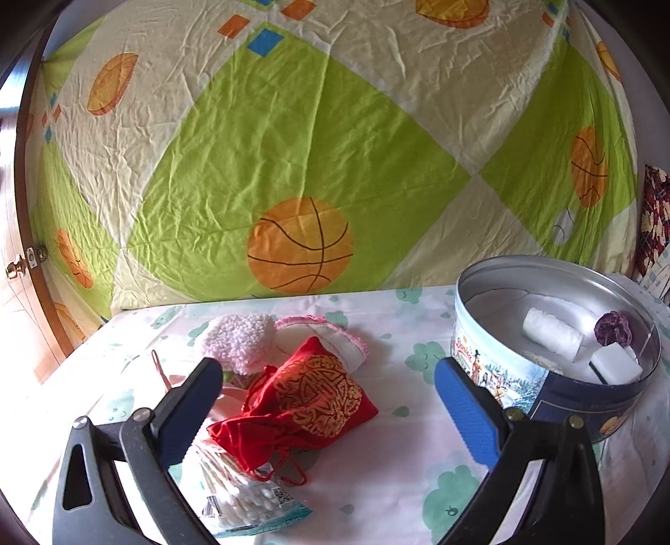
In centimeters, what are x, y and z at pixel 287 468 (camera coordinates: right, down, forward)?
(-2.8, 13.1, 14.9)

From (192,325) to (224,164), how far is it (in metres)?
0.246

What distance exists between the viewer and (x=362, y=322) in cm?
32.4

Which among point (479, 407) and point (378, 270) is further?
point (378, 270)

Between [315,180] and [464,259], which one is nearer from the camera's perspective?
[315,180]

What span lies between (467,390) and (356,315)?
262 millimetres

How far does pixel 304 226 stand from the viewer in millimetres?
318

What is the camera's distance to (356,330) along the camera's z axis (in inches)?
12.13

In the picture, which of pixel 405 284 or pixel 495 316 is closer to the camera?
pixel 495 316

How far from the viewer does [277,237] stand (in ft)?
1.072

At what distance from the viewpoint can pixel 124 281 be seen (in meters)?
0.385

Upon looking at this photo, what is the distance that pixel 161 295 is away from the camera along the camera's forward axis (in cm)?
40.3

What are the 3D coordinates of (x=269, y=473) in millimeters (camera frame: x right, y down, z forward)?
(-36, 118, 127)

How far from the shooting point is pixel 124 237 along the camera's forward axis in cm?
33.3

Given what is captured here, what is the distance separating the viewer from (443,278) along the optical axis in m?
0.374

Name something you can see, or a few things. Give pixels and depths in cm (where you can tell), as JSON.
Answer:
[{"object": "pink-edged cloth", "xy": [335, 341], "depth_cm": 25.5}, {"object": "red embroidered pouch", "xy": [305, 402], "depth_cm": 15.9}, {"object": "round metal tin", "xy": [519, 373], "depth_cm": 12.9}, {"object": "white block", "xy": [616, 364]}, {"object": "white roll", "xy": [552, 334]}, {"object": "purple scrunchie", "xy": [613, 328]}]

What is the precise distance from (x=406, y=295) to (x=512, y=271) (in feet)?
0.544

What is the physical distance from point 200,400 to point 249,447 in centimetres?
6.0
